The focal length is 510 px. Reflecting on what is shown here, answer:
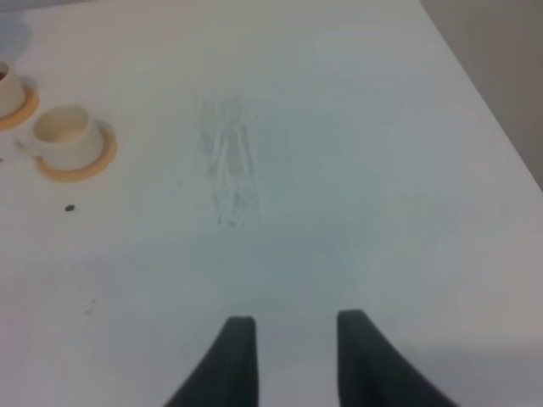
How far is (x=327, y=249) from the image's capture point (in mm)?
418

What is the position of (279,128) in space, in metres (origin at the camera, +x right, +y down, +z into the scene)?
(0.010, -0.078, 0.510)

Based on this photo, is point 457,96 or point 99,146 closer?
point 99,146

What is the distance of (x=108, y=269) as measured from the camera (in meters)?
0.411

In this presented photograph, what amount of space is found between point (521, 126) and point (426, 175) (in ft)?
0.634

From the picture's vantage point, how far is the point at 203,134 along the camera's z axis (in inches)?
19.99

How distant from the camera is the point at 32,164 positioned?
19.18 inches

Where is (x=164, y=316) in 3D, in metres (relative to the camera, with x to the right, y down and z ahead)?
(-0.079, 0.082, 0.384)

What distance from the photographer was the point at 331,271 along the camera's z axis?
15.92 inches

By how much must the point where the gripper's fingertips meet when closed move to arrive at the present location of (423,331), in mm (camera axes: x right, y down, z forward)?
(106, 59, 251)

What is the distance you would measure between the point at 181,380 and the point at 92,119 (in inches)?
9.69

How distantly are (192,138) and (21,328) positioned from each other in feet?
0.742

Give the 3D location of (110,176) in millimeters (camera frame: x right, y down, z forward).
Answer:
(-147, -28, 475)

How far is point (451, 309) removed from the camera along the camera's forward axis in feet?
1.250

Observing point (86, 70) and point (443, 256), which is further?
point (86, 70)

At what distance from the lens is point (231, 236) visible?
0.428 metres

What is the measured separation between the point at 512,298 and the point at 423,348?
8.2cm

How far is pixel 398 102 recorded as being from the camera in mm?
529

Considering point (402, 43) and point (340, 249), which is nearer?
point (340, 249)

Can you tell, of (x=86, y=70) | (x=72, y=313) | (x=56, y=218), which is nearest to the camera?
(x=72, y=313)

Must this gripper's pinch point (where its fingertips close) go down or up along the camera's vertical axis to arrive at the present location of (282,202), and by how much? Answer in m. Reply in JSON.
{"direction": "up", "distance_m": 0.035}

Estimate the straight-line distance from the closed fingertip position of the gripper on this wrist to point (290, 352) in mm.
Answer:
254

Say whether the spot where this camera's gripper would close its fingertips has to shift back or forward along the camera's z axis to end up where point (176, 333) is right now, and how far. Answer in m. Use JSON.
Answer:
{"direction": "forward", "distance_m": 0.255}

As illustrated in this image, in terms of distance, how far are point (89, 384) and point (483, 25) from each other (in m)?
0.627

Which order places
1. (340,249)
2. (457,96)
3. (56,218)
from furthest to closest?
(457,96) > (56,218) > (340,249)

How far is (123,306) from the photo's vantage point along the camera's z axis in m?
0.390

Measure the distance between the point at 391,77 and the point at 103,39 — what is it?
340 millimetres
